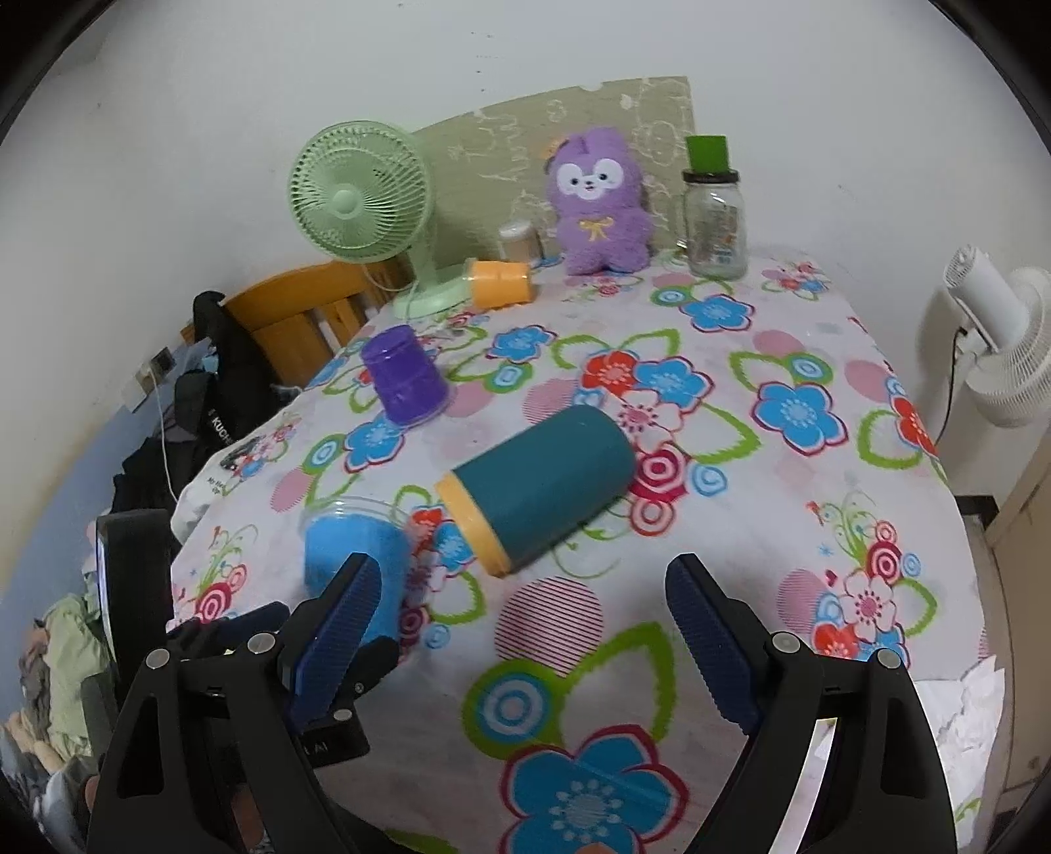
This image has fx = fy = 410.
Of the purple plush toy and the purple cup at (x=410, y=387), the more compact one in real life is the purple cup.
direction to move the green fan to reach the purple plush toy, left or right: right
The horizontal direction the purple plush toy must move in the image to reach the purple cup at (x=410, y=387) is left.
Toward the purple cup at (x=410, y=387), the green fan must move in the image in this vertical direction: down.
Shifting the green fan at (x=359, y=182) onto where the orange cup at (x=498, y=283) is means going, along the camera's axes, 18 cm right, 13 cm down and 8 cm forward.
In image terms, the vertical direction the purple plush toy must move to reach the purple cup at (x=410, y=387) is down.
